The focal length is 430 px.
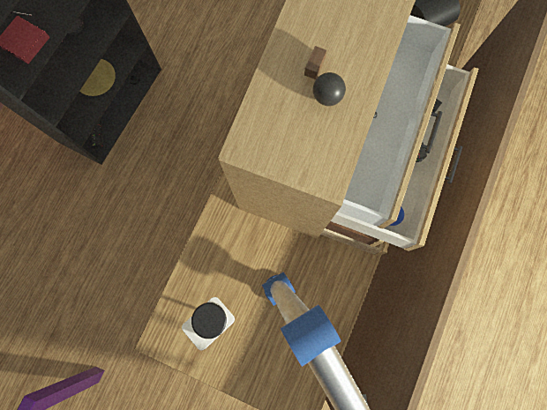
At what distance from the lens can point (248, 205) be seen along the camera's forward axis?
4.111ft

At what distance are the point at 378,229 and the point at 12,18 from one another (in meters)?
1.578

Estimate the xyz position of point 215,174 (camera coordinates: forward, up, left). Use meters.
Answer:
(2.323, 0.166, 0.309)

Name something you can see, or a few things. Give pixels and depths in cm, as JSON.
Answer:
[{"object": "can", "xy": [209, 320], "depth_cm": 103.8}, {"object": "ball", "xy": [329, 89], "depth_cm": 84.1}, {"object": "block", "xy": [315, 63], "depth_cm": 88.7}]

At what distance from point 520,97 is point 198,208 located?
1.574 meters

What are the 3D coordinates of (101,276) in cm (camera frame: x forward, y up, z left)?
(221.8, -36.4, 87.3)

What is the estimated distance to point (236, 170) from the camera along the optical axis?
0.905 metres

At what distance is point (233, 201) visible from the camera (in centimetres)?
139.8

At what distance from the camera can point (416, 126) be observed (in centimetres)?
92.6

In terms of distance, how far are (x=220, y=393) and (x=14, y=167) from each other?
160.6cm

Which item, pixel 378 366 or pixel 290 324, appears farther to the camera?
pixel 378 366

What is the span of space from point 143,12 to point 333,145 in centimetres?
211.2

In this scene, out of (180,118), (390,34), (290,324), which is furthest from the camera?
(180,118)

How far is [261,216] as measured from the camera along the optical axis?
1363mm

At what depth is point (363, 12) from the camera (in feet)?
3.100

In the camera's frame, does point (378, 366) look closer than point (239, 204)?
No

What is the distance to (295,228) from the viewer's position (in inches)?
53.08

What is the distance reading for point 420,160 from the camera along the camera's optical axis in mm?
1122
